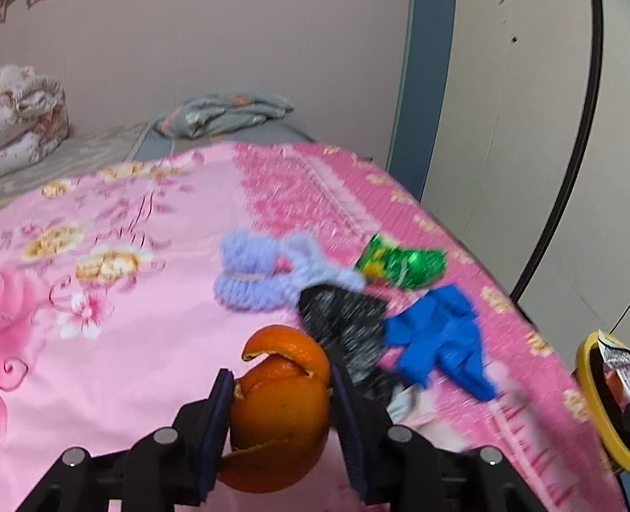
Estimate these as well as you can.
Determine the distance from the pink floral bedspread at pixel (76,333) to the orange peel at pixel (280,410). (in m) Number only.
0.245

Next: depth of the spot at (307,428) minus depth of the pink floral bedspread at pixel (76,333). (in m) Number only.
-0.129

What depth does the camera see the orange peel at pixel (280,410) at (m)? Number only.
0.092

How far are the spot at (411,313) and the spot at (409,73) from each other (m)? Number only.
1.702

